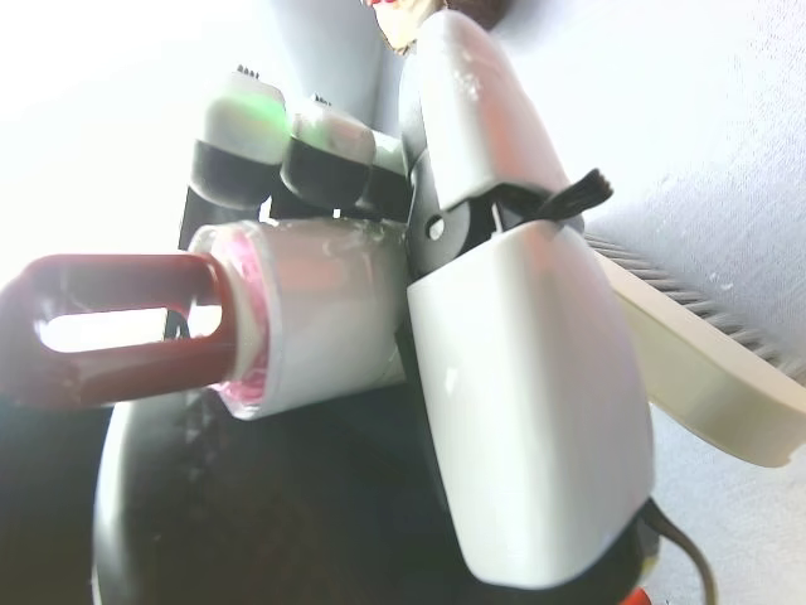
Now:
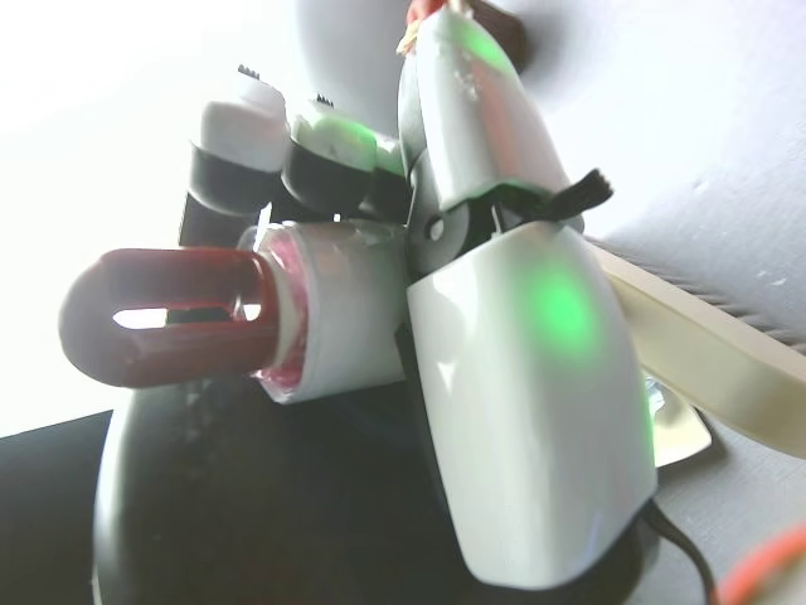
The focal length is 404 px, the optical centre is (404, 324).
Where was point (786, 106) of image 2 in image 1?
[758, 114]
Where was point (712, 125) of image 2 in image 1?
[686, 121]
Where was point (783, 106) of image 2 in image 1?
[756, 114]
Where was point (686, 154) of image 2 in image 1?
[658, 147]
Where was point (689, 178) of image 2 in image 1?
[658, 172]
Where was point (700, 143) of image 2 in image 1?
[673, 137]
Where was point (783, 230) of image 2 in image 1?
[738, 238]
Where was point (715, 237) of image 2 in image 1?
[676, 234]
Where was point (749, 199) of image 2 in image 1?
[711, 203]
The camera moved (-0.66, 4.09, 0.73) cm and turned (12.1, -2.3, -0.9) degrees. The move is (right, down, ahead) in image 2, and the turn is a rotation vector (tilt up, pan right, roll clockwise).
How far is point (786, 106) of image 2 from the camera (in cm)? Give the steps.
Same point in image 1: (758, 114)
Lens distortion: too large to triangulate
Depth by eye ≈ 15.5 cm
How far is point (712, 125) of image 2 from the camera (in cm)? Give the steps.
Same point in image 1: (686, 121)
Lens distortion: too large to triangulate
Depth by eye ≈ 17.9 cm
